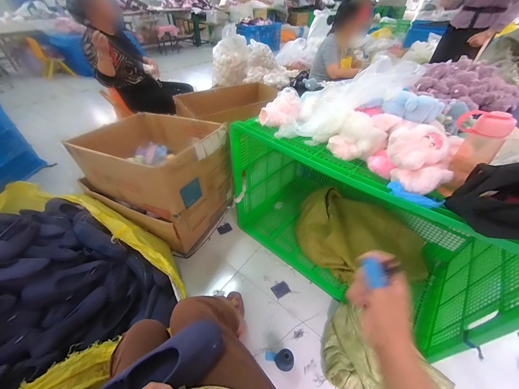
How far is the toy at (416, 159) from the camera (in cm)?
61.7
